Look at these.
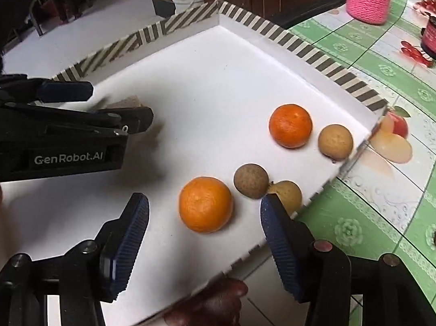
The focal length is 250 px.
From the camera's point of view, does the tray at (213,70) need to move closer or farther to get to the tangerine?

closer

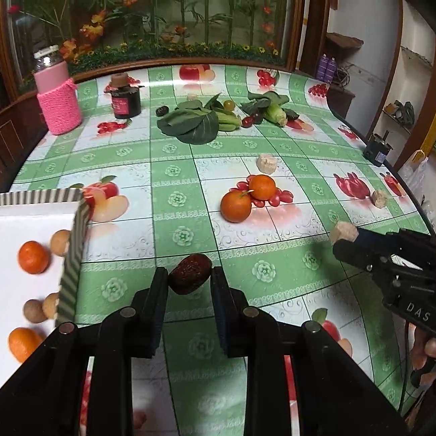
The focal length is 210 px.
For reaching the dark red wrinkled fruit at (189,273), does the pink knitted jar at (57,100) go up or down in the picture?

down

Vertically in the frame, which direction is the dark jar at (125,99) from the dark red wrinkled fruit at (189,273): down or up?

up

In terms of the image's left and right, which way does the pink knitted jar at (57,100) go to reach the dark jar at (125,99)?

right

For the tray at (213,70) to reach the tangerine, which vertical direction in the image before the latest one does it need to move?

down

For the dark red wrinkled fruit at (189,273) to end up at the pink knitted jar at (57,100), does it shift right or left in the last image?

left

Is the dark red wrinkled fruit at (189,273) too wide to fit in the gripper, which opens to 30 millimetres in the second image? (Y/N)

N

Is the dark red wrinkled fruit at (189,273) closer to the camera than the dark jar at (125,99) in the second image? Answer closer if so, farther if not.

closer

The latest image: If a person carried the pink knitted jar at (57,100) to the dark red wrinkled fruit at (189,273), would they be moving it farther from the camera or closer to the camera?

closer

